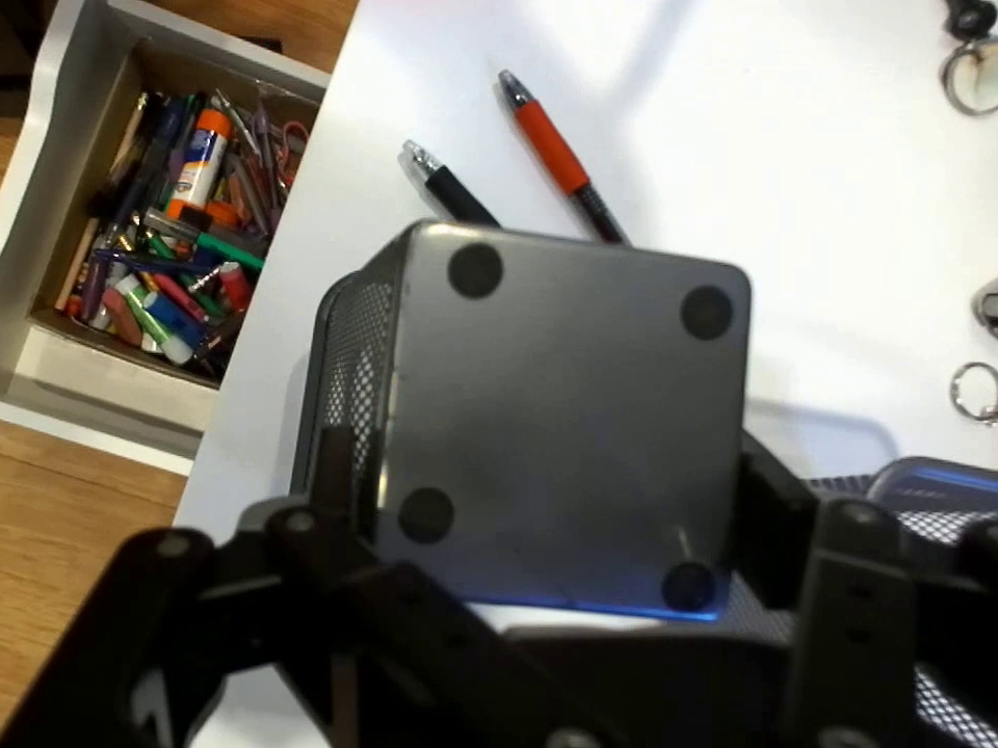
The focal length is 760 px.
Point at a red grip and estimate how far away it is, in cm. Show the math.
Location: (552, 149)
Opposite edges: (524, 106), (578, 188)
Apparent size = √((578 - 524)² + (188 - 106)²) = 98 px
Actual size ≈ 3.9 cm
Distance = focal length × actual size / apparent size = 760 × 3.9 / 98 = 30.2 cm
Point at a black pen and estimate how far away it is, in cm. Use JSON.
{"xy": [446, 188], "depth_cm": 29.2}
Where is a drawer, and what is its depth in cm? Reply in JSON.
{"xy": [7, 370], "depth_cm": 62.8}
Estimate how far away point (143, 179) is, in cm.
62.8
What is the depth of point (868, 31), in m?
0.331
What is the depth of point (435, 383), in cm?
13.5
